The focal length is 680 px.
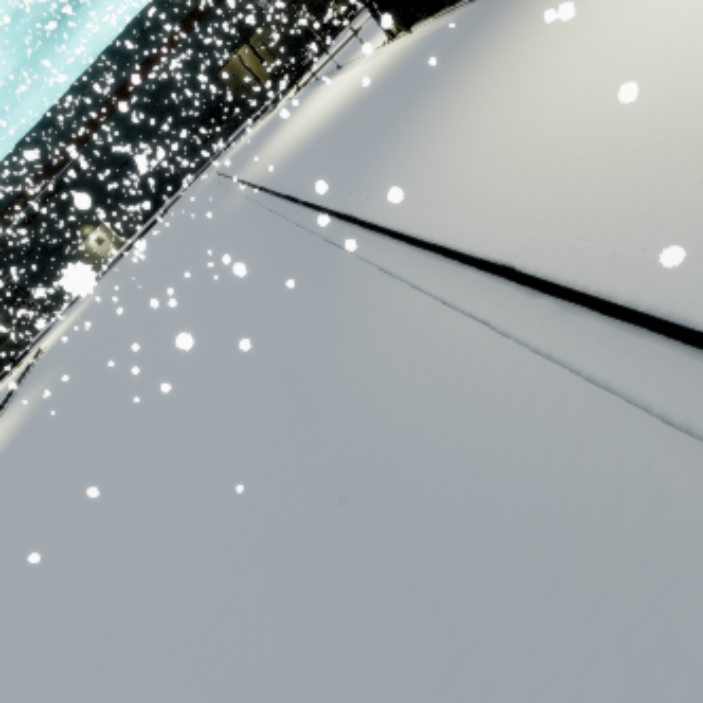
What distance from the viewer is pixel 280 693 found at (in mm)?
3752

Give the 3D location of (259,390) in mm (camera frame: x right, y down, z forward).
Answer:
(-1118, 506, 8074)

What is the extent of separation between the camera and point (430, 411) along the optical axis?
5.03 meters

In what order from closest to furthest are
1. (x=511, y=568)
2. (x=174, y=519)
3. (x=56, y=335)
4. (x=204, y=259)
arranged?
(x=511, y=568) < (x=174, y=519) < (x=204, y=259) < (x=56, y=335)

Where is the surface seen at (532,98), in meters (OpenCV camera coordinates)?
(1.97, -2.72, 8.08)

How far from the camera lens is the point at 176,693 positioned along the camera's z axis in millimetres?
4461

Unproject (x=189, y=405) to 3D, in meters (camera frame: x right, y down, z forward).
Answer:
(-2.37, 0.82, 9.72)

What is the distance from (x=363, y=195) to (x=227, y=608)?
7.01 meters

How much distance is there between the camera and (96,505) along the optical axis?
9.31 meters

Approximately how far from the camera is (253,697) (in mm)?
3911

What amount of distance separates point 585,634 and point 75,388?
19.1 metres

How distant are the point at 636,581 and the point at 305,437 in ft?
12.2

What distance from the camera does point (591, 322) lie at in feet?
14.3

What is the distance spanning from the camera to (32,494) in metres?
12.9

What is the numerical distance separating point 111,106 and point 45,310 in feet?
64.0

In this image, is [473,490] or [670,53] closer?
[473,490]

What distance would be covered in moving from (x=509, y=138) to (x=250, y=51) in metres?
44.6

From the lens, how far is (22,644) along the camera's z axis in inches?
287

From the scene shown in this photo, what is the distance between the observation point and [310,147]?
18599 mm

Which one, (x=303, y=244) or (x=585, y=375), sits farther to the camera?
(x=303, y=244)

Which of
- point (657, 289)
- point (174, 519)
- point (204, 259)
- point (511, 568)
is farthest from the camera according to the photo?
point (204, 259)

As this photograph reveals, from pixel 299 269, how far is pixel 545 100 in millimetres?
4590

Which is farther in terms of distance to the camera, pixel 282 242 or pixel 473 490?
pixel 282 242
